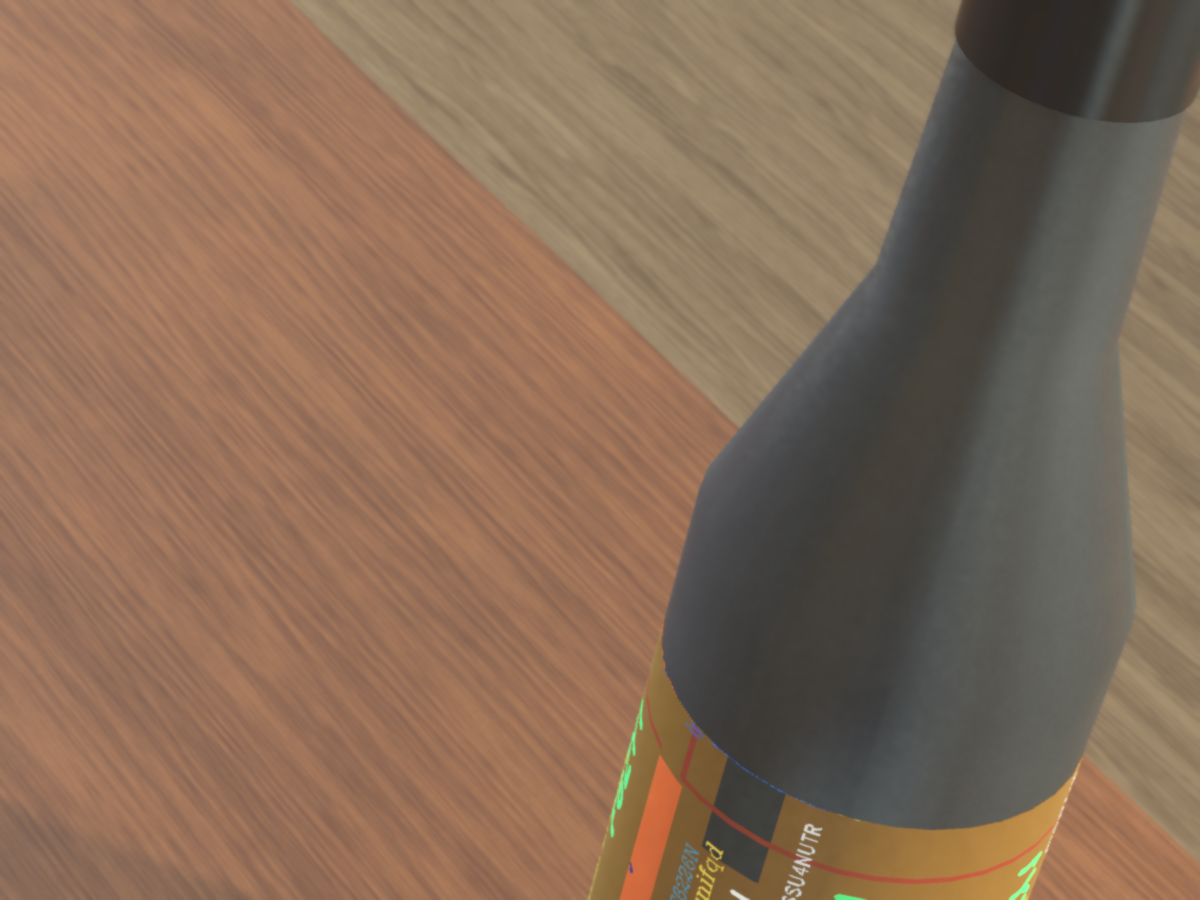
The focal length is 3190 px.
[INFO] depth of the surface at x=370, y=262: 701 mm
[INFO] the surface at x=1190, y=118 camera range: 2263 mm
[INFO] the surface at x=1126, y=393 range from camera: 1963 mm
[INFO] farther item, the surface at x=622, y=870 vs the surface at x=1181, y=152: the surface at x=1181, y=152
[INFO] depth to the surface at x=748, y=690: 411 mm
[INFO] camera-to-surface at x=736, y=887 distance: 426 mm
